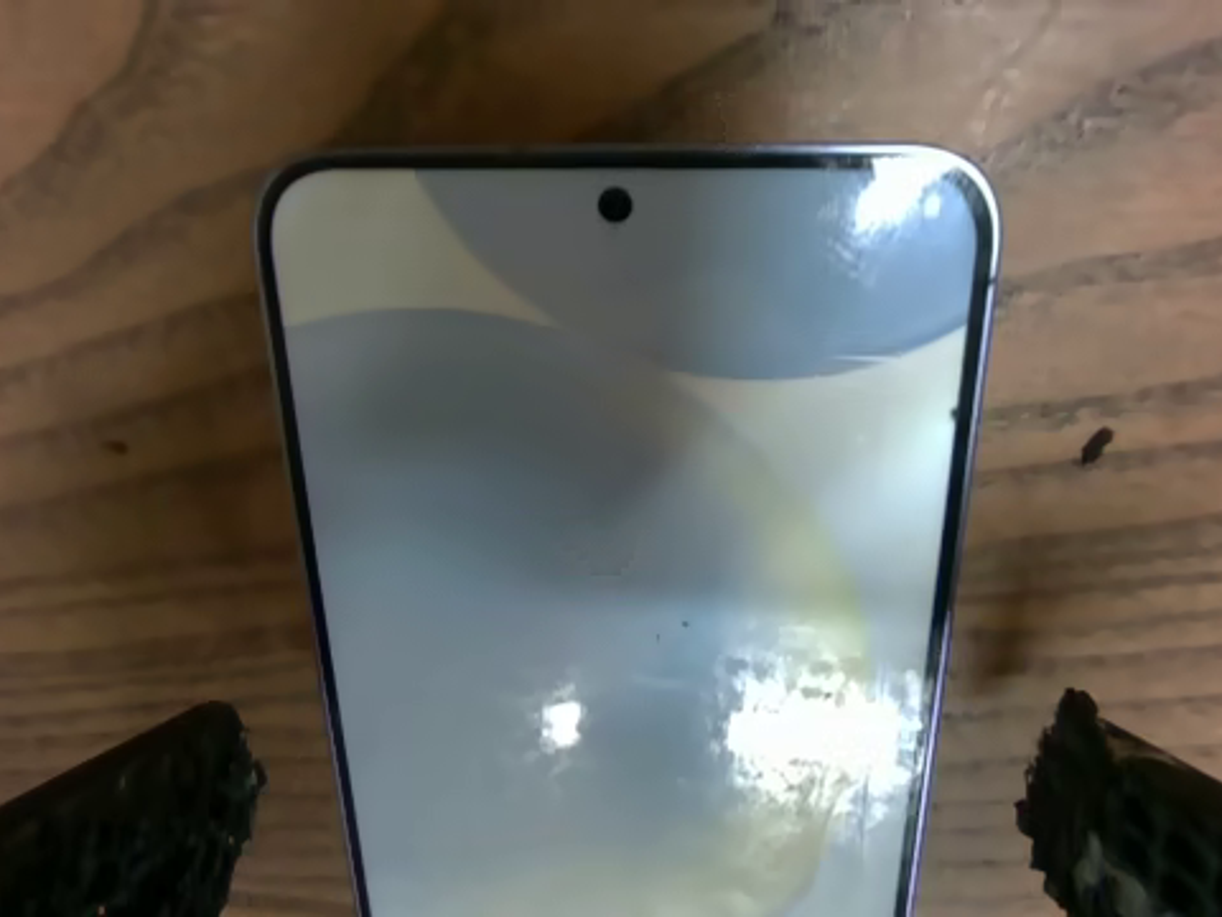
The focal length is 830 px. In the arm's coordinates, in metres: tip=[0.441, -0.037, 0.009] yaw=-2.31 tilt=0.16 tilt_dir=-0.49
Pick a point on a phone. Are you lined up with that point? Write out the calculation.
Phone: pixel (635, 510)
Where the gripper would land: (653, 723)
Error right in the image: about -0.002 m
Error up in the image: about 0.028 m
Image right, in the arm's axes = (cos(yaw), sin(yaw)) = (cos(-2.31), sin(-2.31)) = (-0.674, -0.739)
Image up, in the arm's axes = (-sin(yaw), cos(yaw)) = (0.739, -0.674)
Move = error right * image right + error up * image up = -0.002 * (-0.674, -0.739) + 0.028 * (0.739, -0.674) = (0.022, -0.017) m
Goal = tip + move = (0.441, -0.037) + (0.022, -0.017) = (0.463, -0.054) m
Length of the move = sqrt(0.022^2 + (-0.017)^2) = 0.028 m
Lined up (within 0.02 m)? 0.028 >= 0.02, so no
